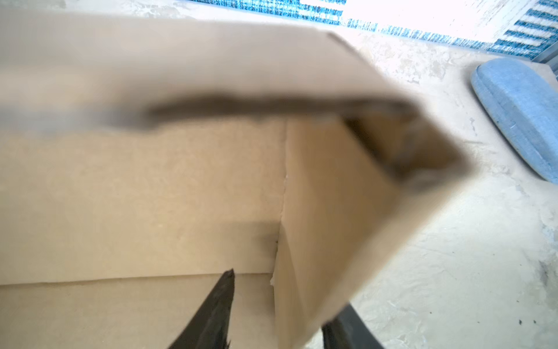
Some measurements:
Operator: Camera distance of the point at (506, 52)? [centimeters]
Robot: Approx. 33.0 centimeters.
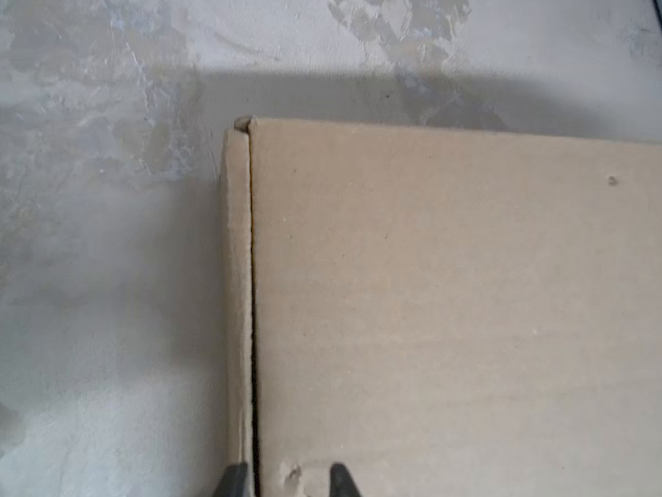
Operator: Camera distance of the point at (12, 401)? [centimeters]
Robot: Approx. 12.0 centimeters.
